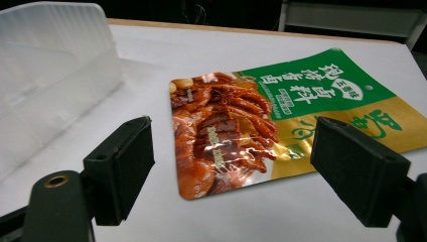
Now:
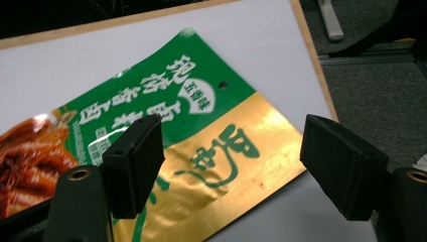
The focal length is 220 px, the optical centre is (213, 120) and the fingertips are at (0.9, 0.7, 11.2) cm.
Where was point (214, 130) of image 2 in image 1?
[364, 110]
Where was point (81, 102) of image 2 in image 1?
[254, 72]
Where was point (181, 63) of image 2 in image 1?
[331, 68]
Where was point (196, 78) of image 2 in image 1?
[345, 79]
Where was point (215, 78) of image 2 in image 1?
[360, 82]
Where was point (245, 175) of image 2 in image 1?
[392, 137]
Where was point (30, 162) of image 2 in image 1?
[235, 94]
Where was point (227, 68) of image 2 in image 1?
[370, 78]
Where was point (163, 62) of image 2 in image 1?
[315, 64]
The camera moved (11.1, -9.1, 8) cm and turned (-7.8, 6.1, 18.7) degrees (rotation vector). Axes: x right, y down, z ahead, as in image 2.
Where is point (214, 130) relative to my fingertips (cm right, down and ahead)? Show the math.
In image 1: (364, 110)
Lens distortion: small
Corrected for the turn = (364, 110) rotated by (7.8, -6.1, -18.7) degrees = (321, 39)
Disparity in x = 321 − 214 = 107 px
Pixels from centre = 321 − 213 = 108 px
Depth = (focal length × move right − pixels from centre × move ahead) / disparity = (220 × 11.1 − 108 × 8) / 107 = (2442 − 864) / 107 = 1578 / 107 = 14.7 cm
Right of the camera = (x − centre x) × depth / focal length = (214 − 213) × 14.7 / 220 = 0.1 cm
Down from the camera = (y − centre y) × depth / focal length = (130 − 120) × 14.7 / 220 = 0.7 cm
Offset = (right, down, depth) − fingertips = (0.1, 0.7, 14.7) − (0.9, 0.7, 11.2) = (-0.8, 0.0, 3.5) cm
Between the fingers? no
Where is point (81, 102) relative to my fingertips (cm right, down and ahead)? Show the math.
In image 1: (254, 72)
Lens distortion: small
Corrected for the turn = (254, 72) rotated by (7.8, -6.1, -18.7) degrees = (209, 33)
Disparity in x = 209 − 81 = 128 px
Pixels from centre = 209 − 213 = -4 px
Depth = (focal length × move right − pixels from centre × move ahead) / disparity = (220 × 11.1 − (-4) × 8) / 128 = (2442 − (-32)) / 128 = 2474 / 128 = 19.3 cm
Right of the camera = (x − centre x) × depth / focal length = (81 − 213) × 19.3 / 220 = -11.6 cm
Down from the camera = (y − centre y) × depth / focal length = (102 − 120) × 19.3 / 220 = -1.6 cm
Offset = (right, down, depth) − fingertips = (-11.6, -1.6, 19.3) − (0.9, 0.7, 11.2) = (-12.5, -2.3, 8.1) cm
Between the fingers? no
